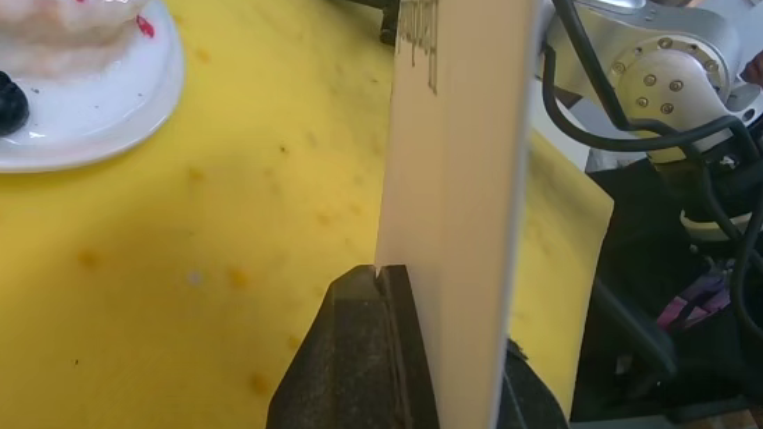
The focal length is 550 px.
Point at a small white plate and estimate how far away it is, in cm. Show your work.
Position in the image: (89, 119)
Endpoints: (30, 79), (74, 166)
Span in the image = sqrt((74 - 30)^2 + (166 - 79)^2) = 97 px
Real span: about 2.2 cm
Distance from the camera = focal length * real span / span in the image = 550 * 2.2 / 97 = 12.5 cm
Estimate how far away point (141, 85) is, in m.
0.142
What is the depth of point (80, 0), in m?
0.113
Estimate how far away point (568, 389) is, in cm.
21.1
